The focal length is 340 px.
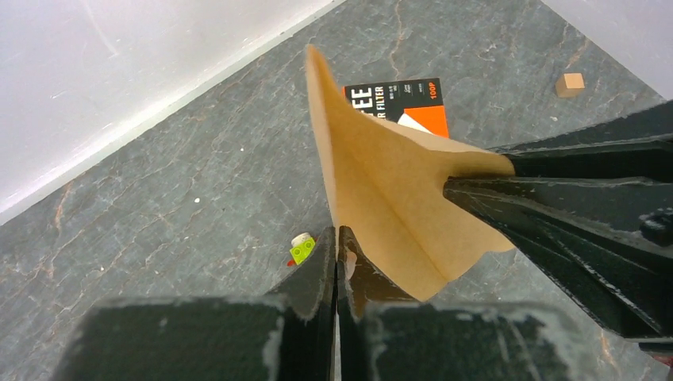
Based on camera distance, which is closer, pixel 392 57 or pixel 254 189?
pixel 254 189

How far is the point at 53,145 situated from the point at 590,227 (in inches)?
24.76

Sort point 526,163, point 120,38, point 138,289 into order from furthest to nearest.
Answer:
point 138,289, point 120,38, point 526,163

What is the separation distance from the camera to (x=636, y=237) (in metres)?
0.082

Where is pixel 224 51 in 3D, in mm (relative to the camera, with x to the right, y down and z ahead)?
(-186, -223, 544)

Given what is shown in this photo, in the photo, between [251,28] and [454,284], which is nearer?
[454,284]

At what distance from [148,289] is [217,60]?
1.177ft

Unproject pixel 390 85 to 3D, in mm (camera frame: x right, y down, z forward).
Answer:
(66, -145, 467)

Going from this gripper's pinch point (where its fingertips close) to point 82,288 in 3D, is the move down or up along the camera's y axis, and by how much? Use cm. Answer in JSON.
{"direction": "down", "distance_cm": 11.4}

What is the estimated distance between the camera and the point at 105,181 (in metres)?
0.511

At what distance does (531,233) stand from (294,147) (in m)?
0.420

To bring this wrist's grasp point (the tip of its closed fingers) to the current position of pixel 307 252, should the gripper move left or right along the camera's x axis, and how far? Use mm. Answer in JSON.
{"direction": "left", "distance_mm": 40}

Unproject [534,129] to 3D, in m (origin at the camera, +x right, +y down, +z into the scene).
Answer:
(0.282, -0.091, 0.499)

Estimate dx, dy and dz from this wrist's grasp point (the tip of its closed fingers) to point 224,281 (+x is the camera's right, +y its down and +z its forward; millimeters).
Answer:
(-156, 102, 309)

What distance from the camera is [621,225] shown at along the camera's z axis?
83 millimetres

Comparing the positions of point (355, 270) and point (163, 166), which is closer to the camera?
point (355, 270)

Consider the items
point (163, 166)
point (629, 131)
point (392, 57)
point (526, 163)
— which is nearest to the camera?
point (629, 131)

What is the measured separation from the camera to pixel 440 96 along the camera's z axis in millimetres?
457

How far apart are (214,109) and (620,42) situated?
2.130 ft

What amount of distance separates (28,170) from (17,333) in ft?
0.737

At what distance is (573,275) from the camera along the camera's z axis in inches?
4.64

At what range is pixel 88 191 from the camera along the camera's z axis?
507 millimetres

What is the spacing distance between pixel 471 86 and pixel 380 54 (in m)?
0.152

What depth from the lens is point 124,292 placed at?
1.513ft

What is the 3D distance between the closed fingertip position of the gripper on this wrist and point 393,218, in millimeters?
27

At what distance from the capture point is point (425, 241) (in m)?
0.167

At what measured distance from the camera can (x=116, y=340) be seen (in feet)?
0.102
